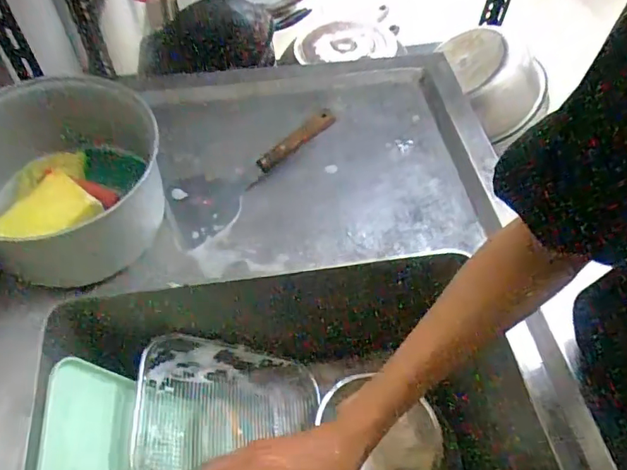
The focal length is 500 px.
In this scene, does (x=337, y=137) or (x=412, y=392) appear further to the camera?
(x=337, y=137)

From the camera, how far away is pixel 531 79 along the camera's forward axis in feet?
3.225

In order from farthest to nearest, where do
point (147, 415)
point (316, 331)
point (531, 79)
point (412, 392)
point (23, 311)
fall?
point (531, 79) → point (316, 331) → point (147, 415) → point (23, 311) → point (412, 392)

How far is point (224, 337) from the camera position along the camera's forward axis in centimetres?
70.1

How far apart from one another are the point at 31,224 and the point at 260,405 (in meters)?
0.437

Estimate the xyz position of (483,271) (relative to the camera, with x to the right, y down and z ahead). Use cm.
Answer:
(13.2, 2.8, 40.0)

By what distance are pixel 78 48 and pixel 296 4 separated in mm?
536

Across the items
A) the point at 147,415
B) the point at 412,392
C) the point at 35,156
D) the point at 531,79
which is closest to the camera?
the point at 412,392

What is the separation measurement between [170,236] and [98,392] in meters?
0.215

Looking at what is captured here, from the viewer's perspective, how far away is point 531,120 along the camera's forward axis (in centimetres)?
104.0

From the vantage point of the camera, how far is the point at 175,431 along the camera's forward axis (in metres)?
0.679

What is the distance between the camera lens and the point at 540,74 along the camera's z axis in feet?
3.392

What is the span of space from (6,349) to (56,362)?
56 millimetres

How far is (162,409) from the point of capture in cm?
67.9

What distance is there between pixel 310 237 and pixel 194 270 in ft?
0.489

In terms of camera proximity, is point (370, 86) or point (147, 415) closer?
point (147, 415)

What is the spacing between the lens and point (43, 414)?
542 millimetres

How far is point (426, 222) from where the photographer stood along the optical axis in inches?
25.40

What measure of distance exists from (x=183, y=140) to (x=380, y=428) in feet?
1.635

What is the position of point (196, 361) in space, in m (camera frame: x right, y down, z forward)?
(-0.174, 0.188, 0.724)

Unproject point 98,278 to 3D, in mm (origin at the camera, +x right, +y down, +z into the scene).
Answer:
(-251, 51, 563)

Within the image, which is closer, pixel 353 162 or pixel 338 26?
pixel 353 162

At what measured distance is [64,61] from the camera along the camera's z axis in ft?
3.677
